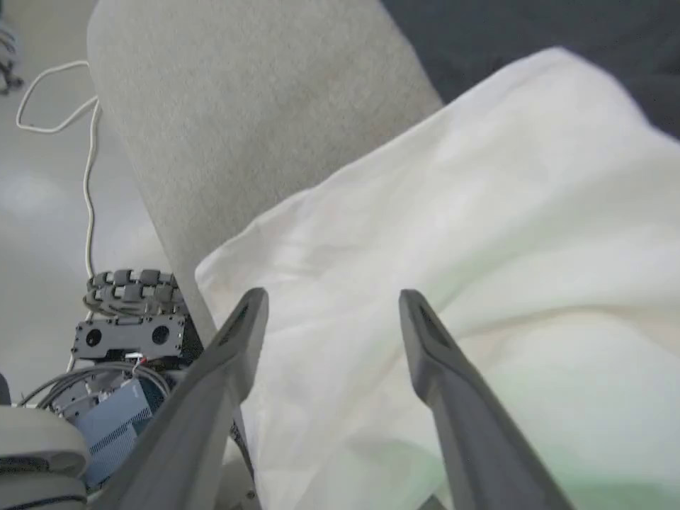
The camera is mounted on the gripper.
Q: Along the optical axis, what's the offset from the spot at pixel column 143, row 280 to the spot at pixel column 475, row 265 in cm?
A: -23.5 cm, approximately.
